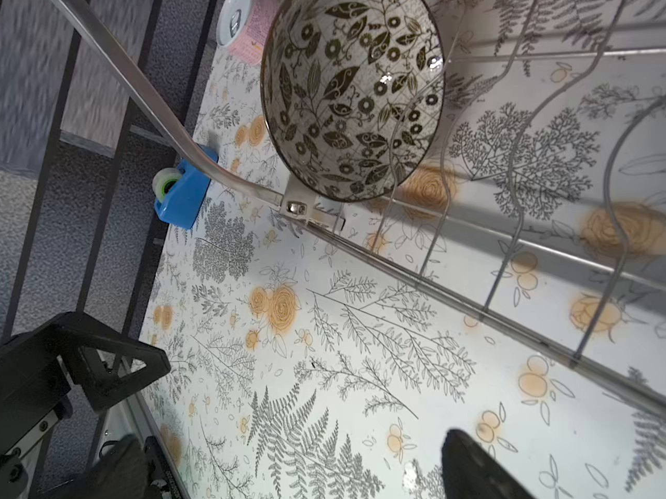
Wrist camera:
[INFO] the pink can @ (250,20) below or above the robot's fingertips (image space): above
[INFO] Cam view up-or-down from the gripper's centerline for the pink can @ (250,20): up
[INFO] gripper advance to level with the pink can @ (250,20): 39.2 cm
